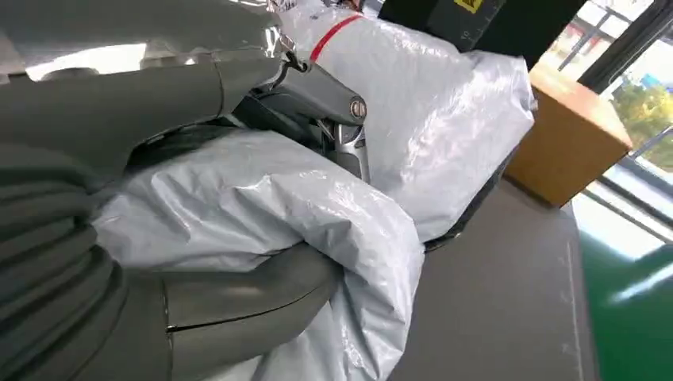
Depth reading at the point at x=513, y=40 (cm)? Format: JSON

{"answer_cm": 27.8}

